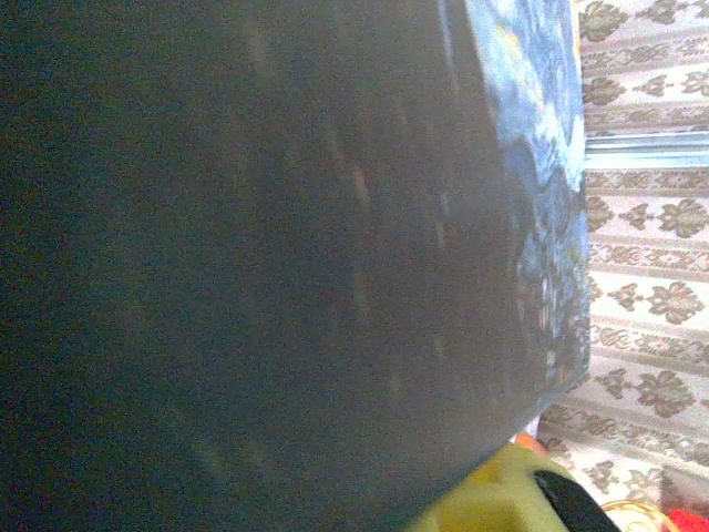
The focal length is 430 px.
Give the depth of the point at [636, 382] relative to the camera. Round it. 66 cm
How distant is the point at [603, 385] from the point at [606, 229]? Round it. 26 cm
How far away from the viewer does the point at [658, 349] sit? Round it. 66 cm
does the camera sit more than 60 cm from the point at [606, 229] yep
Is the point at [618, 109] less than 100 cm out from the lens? yep
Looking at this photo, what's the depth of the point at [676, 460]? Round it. 61 cm
